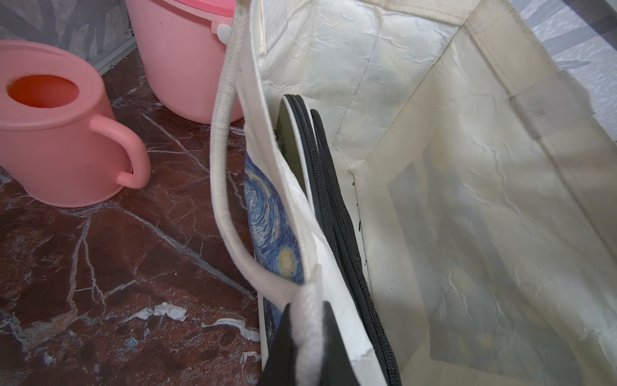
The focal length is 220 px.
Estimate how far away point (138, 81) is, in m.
0.36
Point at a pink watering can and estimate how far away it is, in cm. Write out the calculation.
Position in the image: (74, 156)
Opposite edges: (75, 55), (75, 206)
Size in pixels = 206 − 55 = 151 px
True size ≈ 14.4 cm
Depth = focal length × true size / size in pixels = 220 × 14.4 / 151 = 21.0 cm
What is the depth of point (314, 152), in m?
0.15
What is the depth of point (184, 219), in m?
0.28
